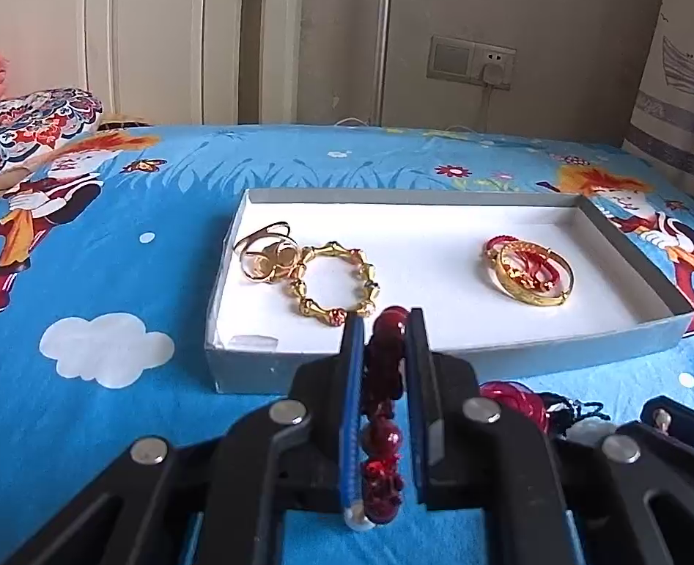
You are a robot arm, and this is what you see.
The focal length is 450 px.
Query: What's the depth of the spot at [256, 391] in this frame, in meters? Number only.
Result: 0.221
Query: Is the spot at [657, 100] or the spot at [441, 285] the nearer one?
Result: spot at [441, 285]
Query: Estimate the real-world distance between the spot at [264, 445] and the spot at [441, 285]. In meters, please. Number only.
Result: 0.239
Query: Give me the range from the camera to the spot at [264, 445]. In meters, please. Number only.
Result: 0.076
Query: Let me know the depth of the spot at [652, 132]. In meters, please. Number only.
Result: 0.574
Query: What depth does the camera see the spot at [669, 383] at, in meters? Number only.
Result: 0.225
